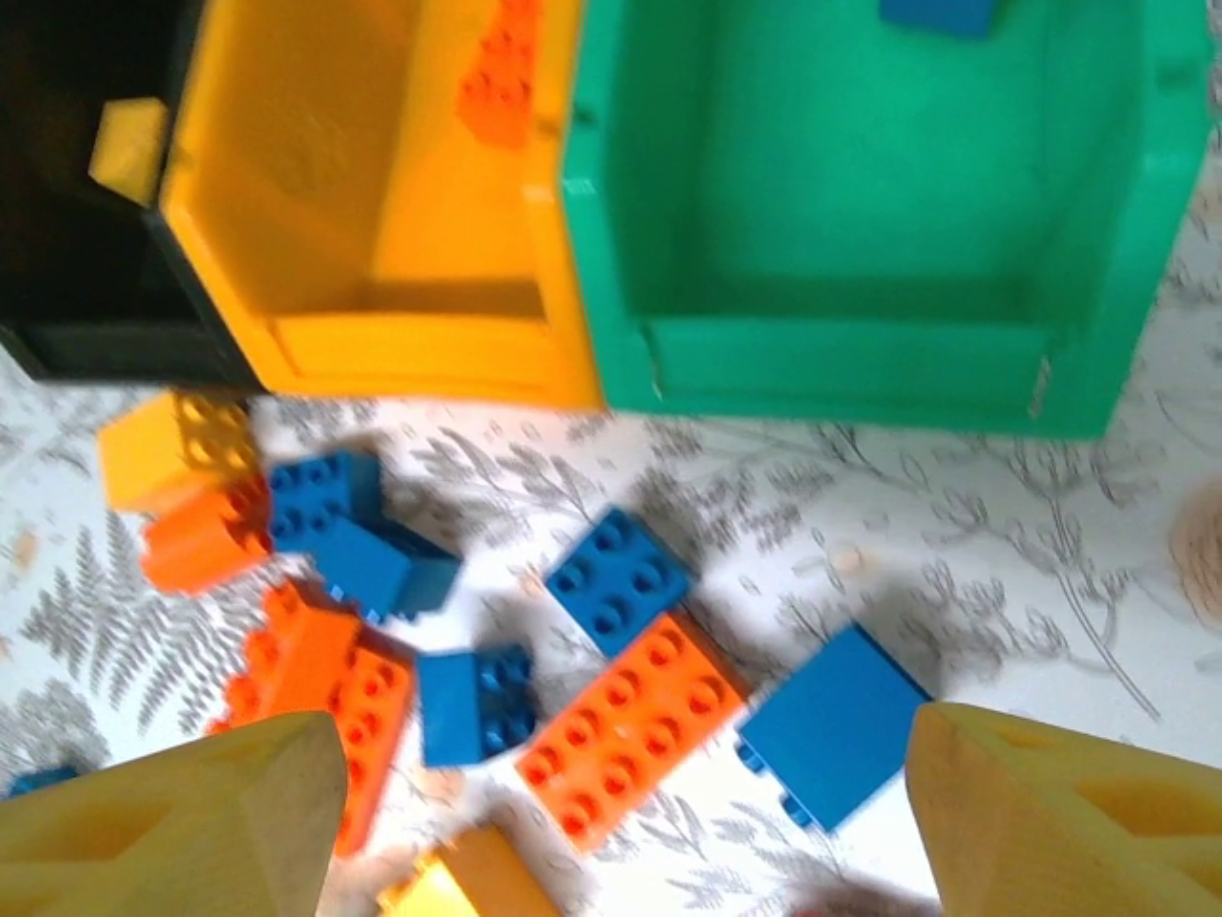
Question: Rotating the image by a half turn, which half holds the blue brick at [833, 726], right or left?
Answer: left

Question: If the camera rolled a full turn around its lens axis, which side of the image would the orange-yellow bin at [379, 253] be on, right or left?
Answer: left

